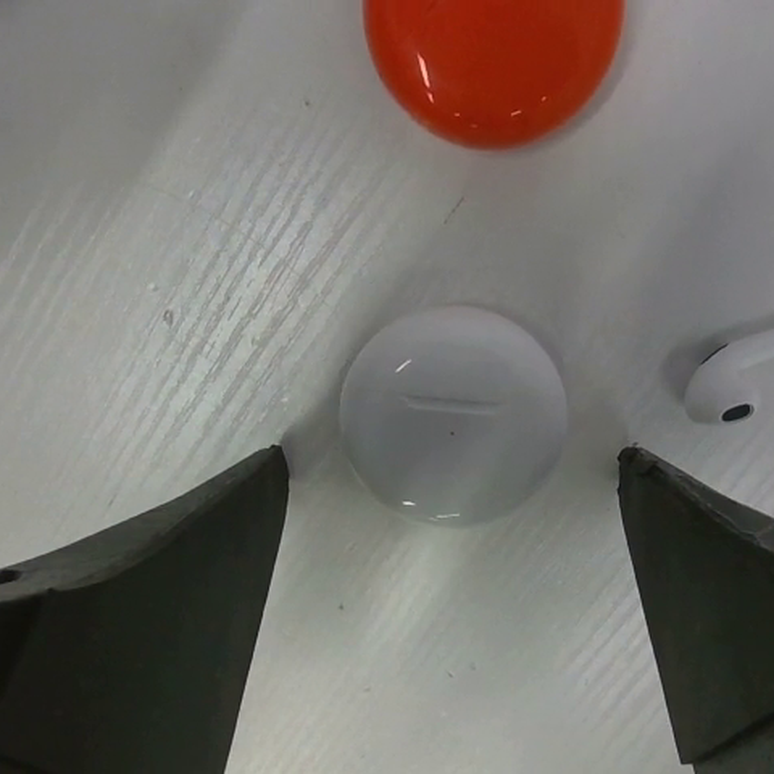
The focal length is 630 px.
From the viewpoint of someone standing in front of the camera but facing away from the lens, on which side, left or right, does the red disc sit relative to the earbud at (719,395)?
left

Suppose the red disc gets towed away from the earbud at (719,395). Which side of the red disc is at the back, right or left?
right

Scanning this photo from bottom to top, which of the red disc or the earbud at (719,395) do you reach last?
the red disc

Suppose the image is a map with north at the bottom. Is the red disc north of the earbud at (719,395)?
no

